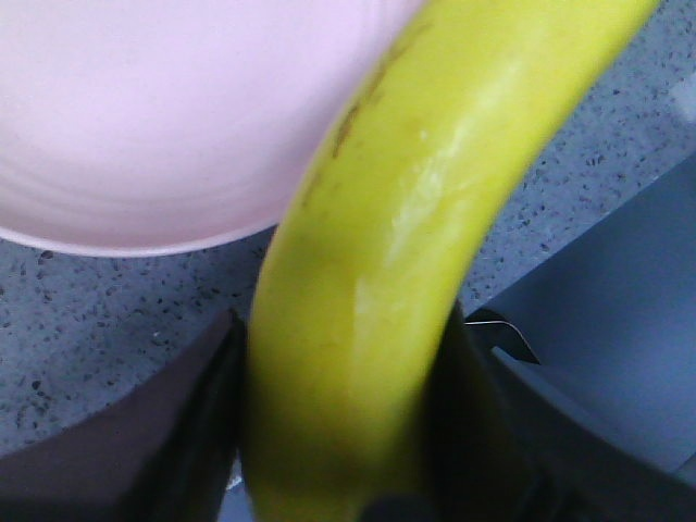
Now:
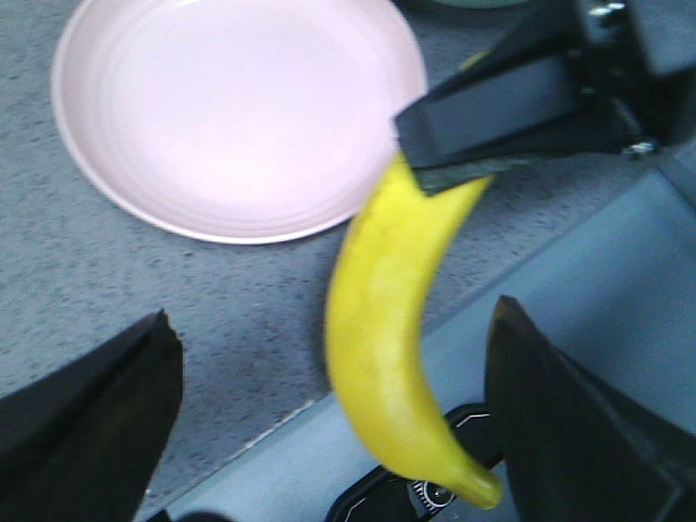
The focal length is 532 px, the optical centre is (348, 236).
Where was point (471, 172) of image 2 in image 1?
moved
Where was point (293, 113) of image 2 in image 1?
[213, 18]
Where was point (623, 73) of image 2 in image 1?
moved
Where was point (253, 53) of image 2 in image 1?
out of view
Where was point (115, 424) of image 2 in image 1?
on the gripper
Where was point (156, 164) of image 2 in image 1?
out of view
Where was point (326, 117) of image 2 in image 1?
[268, 27]
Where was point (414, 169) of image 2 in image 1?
moved
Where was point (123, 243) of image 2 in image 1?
out of view
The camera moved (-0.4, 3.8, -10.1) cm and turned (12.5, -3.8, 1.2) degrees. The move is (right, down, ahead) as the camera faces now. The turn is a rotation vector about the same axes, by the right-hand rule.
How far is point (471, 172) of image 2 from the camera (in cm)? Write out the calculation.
In image 1: it moved, so can't triangulate
Estimated depth ~ 19.1 cm
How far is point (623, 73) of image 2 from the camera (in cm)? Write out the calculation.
In image 1: it moved, so can't triangulate
Estimated depth ~ 15.5 cm
